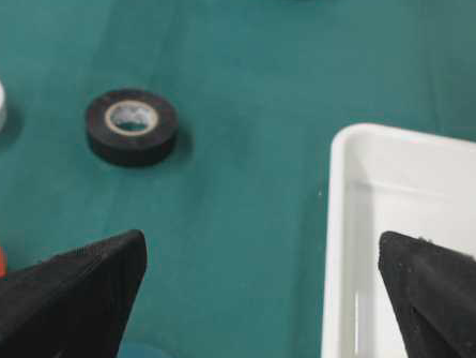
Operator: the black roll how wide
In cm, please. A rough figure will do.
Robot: about 6 centimeters
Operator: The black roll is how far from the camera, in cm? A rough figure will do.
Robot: about 48 centimeters
